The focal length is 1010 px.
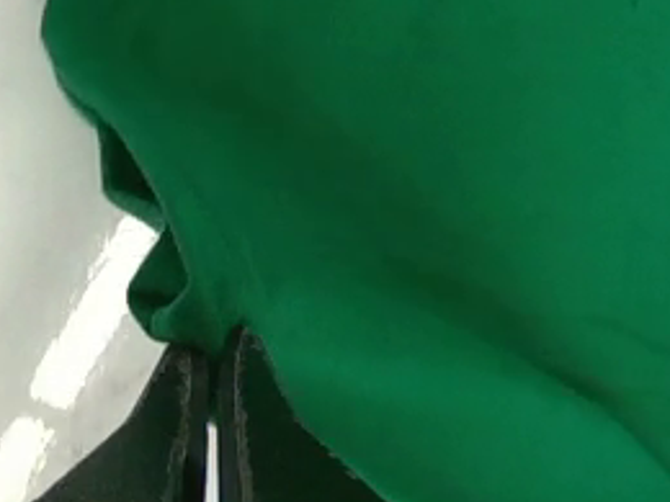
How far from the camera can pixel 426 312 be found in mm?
289

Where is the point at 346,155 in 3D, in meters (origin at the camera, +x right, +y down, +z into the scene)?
(0.002, -0.025, 0.264)

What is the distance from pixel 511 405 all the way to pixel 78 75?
0.534ft

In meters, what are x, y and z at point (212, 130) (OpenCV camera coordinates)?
(-0.030, -0.030, 0.246)

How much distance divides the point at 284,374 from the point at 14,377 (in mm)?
72

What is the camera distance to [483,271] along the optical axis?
291 mm

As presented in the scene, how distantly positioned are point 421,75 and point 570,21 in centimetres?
4.4

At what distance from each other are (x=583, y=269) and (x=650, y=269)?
23 mm

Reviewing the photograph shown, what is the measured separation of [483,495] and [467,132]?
0.115 m

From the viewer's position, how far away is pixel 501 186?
283 millimetres

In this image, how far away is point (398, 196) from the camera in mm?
274

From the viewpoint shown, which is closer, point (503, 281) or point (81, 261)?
point (81, 261)

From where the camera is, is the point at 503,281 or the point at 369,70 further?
the point at 503,281

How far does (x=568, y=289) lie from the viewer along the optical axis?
303mm

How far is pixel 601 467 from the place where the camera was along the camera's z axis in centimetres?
32.8

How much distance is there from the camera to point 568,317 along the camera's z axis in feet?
1.006

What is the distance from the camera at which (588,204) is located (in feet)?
0.967

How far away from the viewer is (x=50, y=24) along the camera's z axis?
222 millimetres

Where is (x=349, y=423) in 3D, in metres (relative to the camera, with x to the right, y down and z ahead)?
(0.003, 0.049, 0.289)
